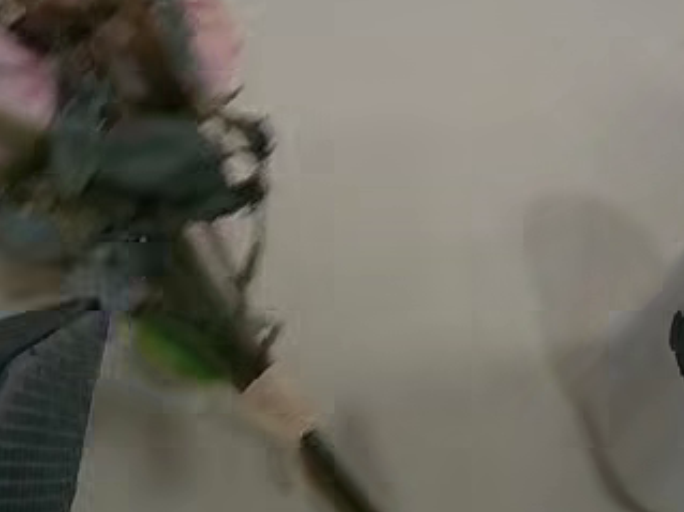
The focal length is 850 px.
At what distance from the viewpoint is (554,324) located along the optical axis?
0.851 ft

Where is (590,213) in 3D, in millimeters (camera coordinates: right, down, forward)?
(87, -15, 297)

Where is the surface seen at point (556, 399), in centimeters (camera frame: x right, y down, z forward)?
(6.0, 4.1, 23.8)

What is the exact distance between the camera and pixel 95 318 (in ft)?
0.320

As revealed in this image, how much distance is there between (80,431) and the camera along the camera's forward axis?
95 millimetres

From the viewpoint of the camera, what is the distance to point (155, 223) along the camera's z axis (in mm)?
207

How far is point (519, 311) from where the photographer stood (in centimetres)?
26.2

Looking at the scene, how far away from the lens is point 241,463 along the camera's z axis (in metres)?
0.211

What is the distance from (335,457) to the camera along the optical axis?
0.209 metres

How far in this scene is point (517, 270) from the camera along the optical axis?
27.5 centimetres

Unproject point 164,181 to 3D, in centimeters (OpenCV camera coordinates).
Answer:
(-4.3, -1.8, 20.3)

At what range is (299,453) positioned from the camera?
0.210 m
